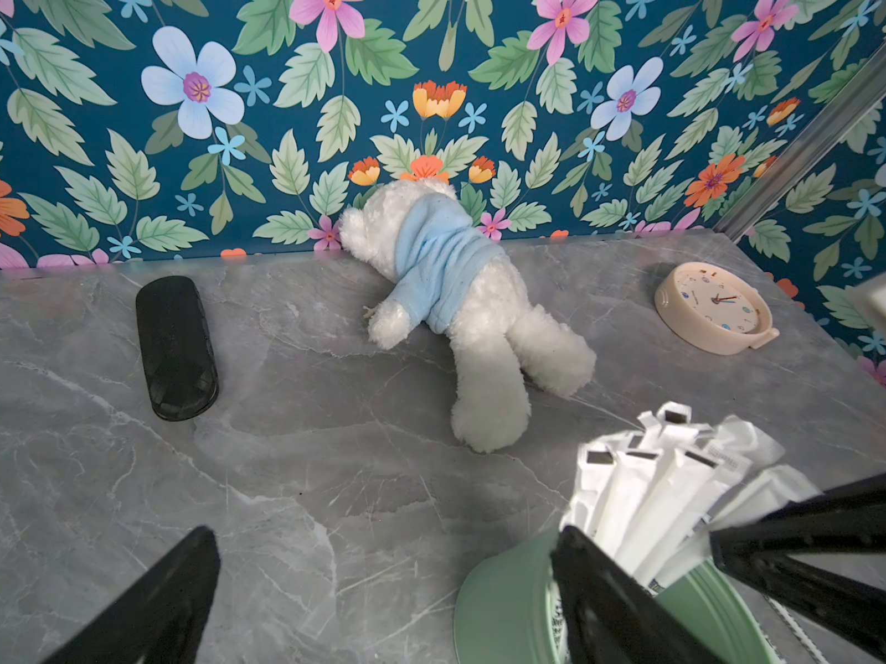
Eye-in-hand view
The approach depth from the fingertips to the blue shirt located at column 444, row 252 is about 30.7 cm.
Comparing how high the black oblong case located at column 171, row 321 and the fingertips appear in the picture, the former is higher.
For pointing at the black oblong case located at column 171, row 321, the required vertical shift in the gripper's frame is down.
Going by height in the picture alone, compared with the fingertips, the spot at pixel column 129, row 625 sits lower.
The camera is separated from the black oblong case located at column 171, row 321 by 37.7 cm.
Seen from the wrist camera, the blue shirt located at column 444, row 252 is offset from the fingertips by 5.3 cm right.
